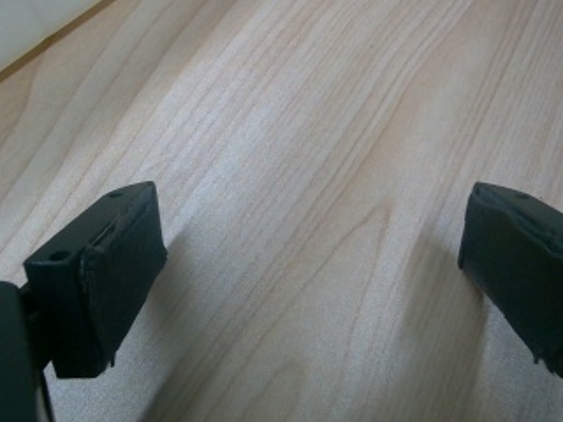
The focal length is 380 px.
i need the depth for the surface at (x=7, y=136)
(a) 7 cm
(b) 21 cm
(c) 12 cm
(d) 4 cm
=> c
Checking: how far is the surface at (x=321, y=368) from the surface at (x=229, y=391)?
(a) 5 cm
(b) 2 cm
=> b
In this picture, how far from the camera is the surface at (x=11, y=60)?
(a) 13 cm
(b) 7 cm
(c) 4 cm
=> a
Estimate the distance from the camera to the surface at (x=257, y=174).
(a) 11 cm
(b) 17 cm
=> a
Please report the distance between the lens and the surface at (x=192, y=382).
(a) 13 cm
(b) 9 cm
(c) 18 cm
(d) 25 cm
=> b
In this picture, how far from the camera is the surface at (x=488, y=273)?
(a) 14 cm
(b) 8 cm
=> b
How far from the camera would you say the surface at (x=229, y=391) is?
(a) 6 cm
(b) 9 cm
=> b
